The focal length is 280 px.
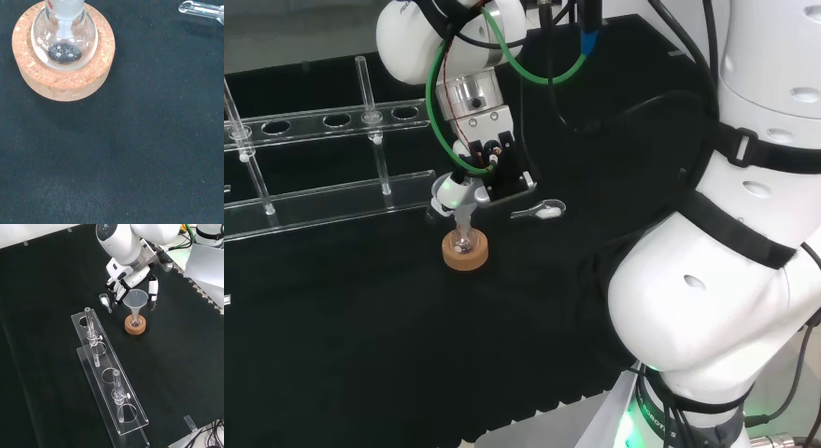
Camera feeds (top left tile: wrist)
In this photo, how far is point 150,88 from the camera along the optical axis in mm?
246

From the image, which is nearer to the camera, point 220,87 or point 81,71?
point 81,71

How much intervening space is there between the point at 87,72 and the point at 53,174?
0.266ft

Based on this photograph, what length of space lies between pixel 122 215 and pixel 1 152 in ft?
0.333

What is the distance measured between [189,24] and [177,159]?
0.424 feet

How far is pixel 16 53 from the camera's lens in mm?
211

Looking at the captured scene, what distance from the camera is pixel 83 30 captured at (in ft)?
0.686

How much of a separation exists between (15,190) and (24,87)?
81mm

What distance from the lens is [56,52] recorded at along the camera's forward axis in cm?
21.0

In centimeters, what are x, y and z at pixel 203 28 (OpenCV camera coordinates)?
(8.5, -7.9, 27.3)

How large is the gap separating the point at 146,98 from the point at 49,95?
81 mm

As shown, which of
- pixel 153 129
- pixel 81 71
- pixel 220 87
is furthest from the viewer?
pixel 220 87

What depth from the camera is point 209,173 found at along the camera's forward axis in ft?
0.760

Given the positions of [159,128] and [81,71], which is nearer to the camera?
[81,71]

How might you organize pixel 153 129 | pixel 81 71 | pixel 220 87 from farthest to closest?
pixel 220 87, pixel 153 129, pixel 81 71

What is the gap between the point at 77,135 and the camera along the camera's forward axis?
22.4 cm

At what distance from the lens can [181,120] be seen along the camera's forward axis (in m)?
0.242

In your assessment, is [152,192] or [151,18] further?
[151,18]

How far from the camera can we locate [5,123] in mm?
218

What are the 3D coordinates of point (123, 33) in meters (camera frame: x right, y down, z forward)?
(0.010, -0.071, 0.259)

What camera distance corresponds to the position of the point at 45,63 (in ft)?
0.694

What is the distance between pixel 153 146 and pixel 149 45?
93 mm

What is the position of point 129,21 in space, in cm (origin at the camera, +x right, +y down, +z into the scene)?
(1.6, -8.3, 26.4)
